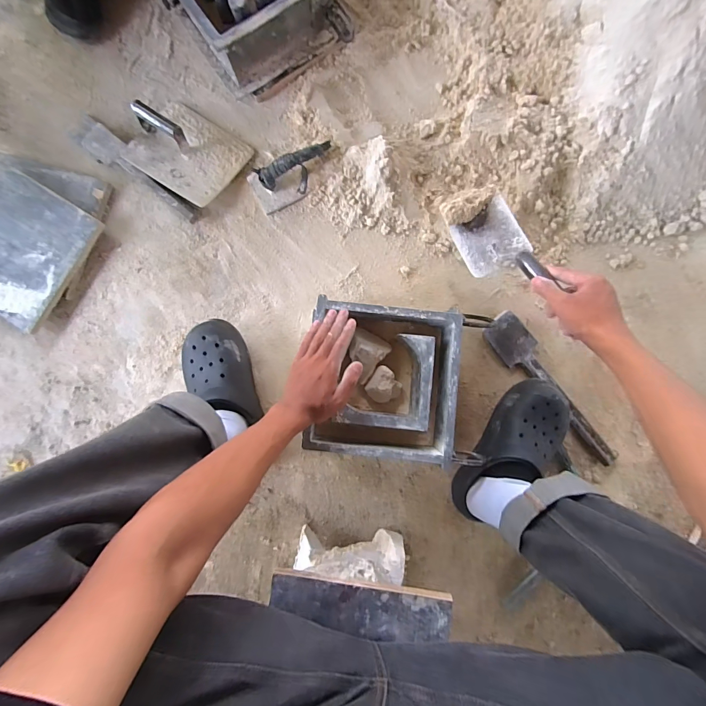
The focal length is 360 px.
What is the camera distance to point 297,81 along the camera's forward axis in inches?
29.65

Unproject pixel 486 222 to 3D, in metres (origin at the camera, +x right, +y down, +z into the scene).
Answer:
(0.219, -0.215, 0.596)

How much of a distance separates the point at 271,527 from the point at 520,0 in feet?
3.618

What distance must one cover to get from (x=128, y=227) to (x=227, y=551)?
66.4cm

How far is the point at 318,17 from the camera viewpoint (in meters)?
0.707

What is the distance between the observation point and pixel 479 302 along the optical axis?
0.711 metres

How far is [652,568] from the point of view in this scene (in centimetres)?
38.8

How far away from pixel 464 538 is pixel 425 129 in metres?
0.792

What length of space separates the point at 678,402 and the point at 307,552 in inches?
21.92

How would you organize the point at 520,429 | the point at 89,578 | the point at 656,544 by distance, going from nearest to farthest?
the point at 89,578 → the point at 656,544 → the point at 520,429

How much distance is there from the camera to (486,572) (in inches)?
26.51

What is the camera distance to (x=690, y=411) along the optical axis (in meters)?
0.323

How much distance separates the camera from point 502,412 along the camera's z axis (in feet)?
2.116

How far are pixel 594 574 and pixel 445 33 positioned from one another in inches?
37.96

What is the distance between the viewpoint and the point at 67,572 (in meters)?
0.261

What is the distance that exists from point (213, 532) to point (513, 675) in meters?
0.325

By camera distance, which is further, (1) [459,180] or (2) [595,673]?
(1) [459,180]

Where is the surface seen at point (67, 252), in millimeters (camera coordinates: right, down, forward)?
(-552, -194, 702)

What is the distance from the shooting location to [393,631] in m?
0.494

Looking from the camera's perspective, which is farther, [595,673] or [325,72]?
[325,72]

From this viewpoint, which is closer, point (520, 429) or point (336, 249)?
point (520, 429)

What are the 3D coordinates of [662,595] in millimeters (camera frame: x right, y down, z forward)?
(307, 241, 360)

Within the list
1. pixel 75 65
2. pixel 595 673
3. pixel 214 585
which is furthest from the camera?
pixel 75 65
